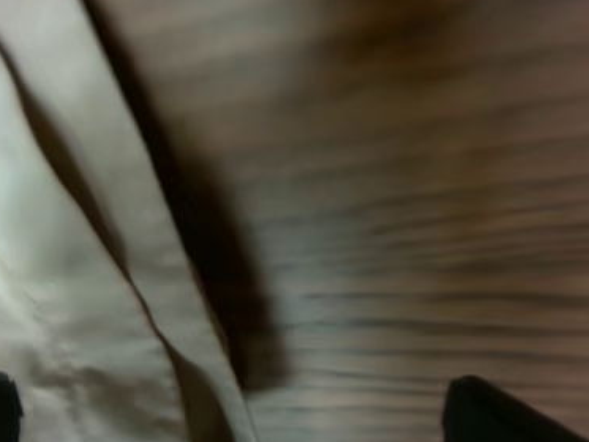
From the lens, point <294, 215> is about 117 mm away.
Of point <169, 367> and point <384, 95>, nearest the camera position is point <384, 95>.
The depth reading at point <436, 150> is 109 mm.
